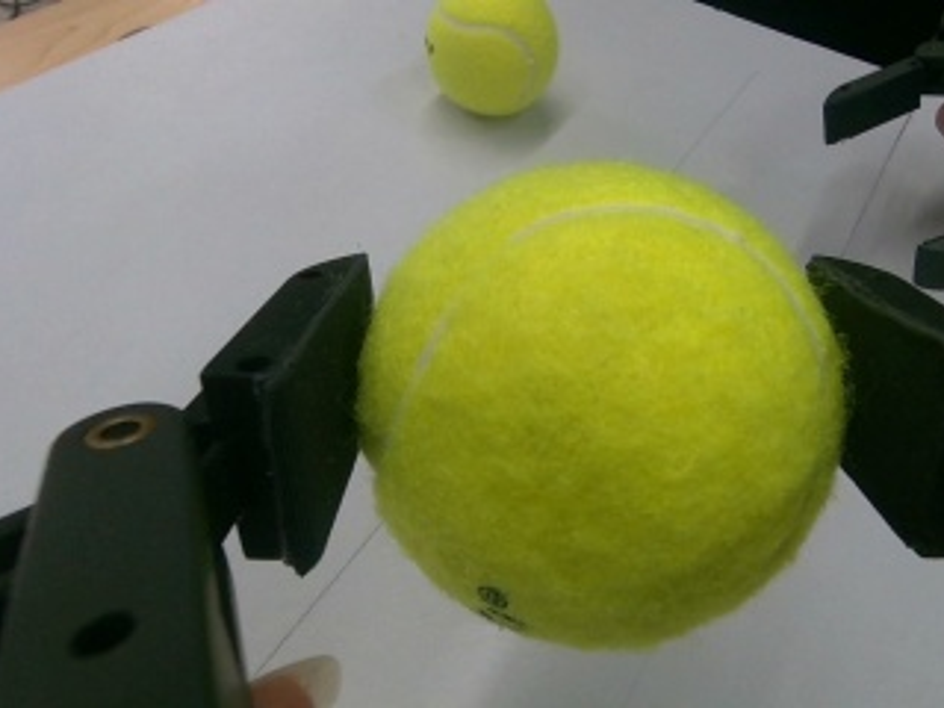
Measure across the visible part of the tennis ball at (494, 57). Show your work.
Actual span ≈ 6.2 cm
Opposite edges: (429, 57), (556, 57)
Span in the image = 556 − 429 = 127 px
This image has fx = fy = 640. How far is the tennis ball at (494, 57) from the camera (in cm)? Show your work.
Distance = focal length × actual span / span in the image = 640 × 6.2 / 127 = 31.2 cm
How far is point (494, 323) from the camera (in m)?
0.06
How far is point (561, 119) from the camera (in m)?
0.35
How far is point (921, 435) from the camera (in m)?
0.08
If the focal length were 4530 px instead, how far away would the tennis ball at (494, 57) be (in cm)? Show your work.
Distance = focal length × actual span / span in the image = 4530 × 6.2 / 127 = 221.1 cm
